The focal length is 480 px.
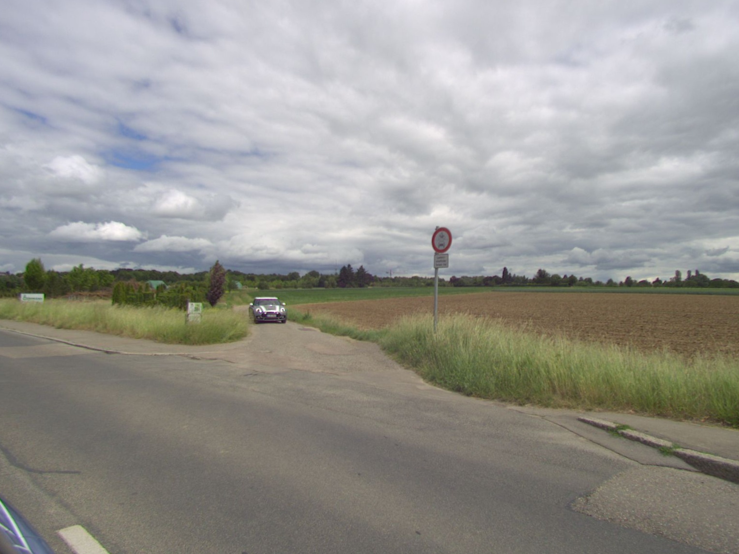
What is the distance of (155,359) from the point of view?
468 inches

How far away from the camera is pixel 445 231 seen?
10.9 metres

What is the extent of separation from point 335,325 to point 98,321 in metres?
9.60

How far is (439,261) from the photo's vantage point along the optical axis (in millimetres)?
11140

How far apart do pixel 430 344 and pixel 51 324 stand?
20244 millimetres

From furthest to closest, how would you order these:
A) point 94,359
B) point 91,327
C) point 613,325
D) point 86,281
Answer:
point 86,281, point 613,325, point 91,327, point 94,359

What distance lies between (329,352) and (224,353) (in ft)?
9.12

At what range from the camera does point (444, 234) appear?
10956mm

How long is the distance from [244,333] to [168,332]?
2.41 metres

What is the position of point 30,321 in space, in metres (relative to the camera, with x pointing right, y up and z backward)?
(-17.39, -2.21, -25.72)

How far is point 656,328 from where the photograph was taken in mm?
23585

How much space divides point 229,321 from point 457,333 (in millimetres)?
10244

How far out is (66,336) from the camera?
17.5m

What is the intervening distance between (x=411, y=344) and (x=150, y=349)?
736 centimetres

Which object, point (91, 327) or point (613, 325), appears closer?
point (91, 327)

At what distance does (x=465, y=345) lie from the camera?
30.2 feet

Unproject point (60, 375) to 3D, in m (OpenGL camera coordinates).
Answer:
(-5.60, -1.75, -9.07)

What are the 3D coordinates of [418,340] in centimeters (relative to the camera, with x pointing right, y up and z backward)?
(105, -132, -1021)

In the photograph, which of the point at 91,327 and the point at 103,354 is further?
the point at 91,327

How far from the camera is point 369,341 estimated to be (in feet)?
51.2

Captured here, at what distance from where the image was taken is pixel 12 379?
8.64 meters

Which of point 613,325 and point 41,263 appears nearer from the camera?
point 613,325

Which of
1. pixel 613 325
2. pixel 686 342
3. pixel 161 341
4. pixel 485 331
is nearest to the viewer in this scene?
pixel 485 331
